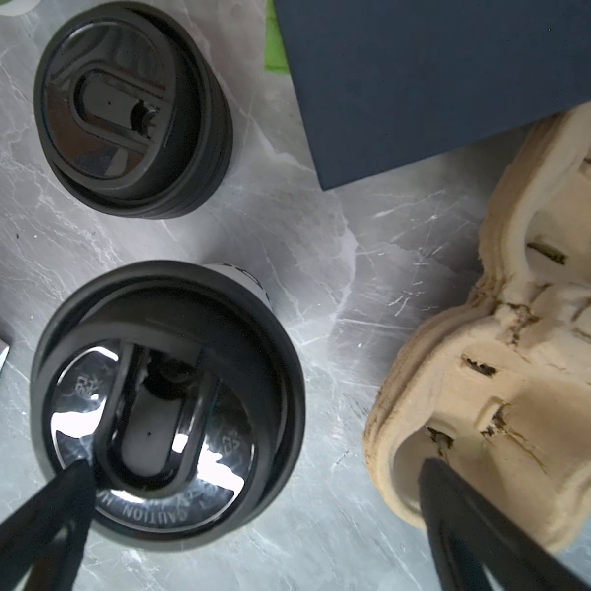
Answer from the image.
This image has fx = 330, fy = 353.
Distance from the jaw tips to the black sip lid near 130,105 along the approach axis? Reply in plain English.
To be level with the black sip lid near 130,105, the gripper must still advance 10 cm.

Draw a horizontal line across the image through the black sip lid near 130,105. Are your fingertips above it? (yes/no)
No.

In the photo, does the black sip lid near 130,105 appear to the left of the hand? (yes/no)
Yes.

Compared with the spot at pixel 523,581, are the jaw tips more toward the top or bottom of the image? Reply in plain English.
The jaw tips are closer to the top edge than the spot at pixel 523,581.

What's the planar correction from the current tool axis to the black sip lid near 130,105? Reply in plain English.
The sideways and vertical offset from the gripper's axis to the black sip lid near 130,105 is 5 cm to the left and 9 cm up.

